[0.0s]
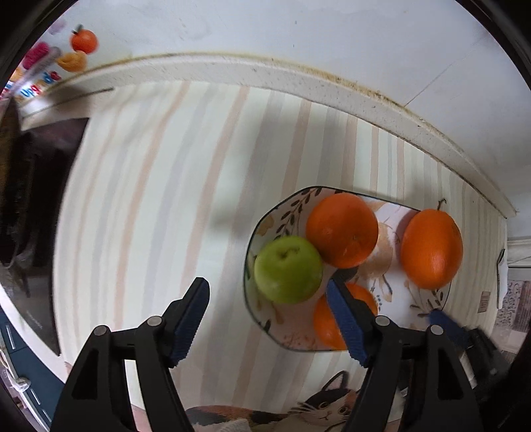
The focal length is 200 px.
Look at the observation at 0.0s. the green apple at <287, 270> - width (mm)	54
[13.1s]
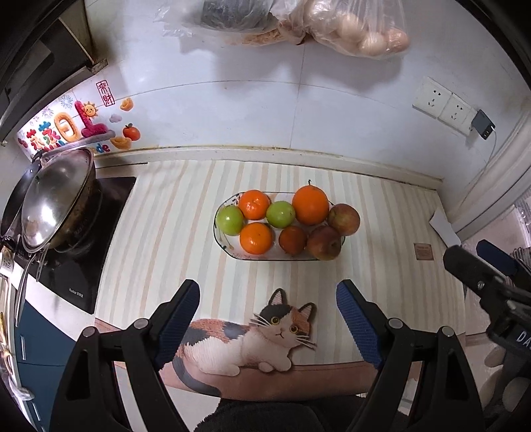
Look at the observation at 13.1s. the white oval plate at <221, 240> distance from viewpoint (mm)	405
